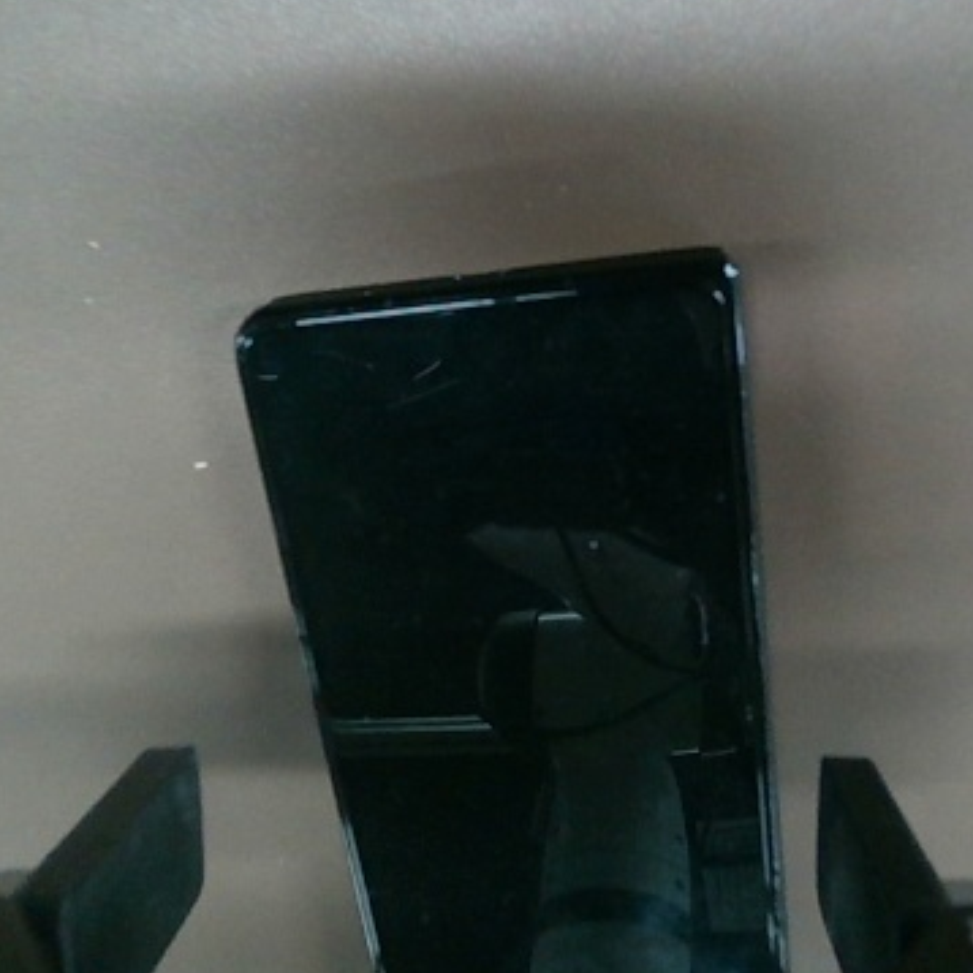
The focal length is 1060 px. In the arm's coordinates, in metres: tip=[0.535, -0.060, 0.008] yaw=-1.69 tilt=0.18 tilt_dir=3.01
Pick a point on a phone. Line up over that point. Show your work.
Phone: at (517, 664)
Going straight down, the gripper lands at: (519, 781)
Error right in the picture ≈ 0.000 m
Error up in the picture ≈ 0.023 m
Picture right, in the arm's axes = (cos(yaw), sin(yaw)) = (cos(-1.69), sin(-1.69)) = (-0.119, -0.993)
Picture up, in the arm's axes = (-sin(yaw), cos(yaw)) = (0.993, -0.119)
Move = error right × picture right + error up × picture up = 0.000 × (-0.119, -0.993) + 0.023 × (0.993, -0.119) = (0.023, -0.003) m
Target = tip + move = (0.535, -0.060) + (0.023, -0.003) = (0.558, -0.063) m
Distance to move = √(0.023² + (-0.003)²) = 0.023 m
Lined up already (within 0.02 m)? 0.023 ≥ 0.02, so no
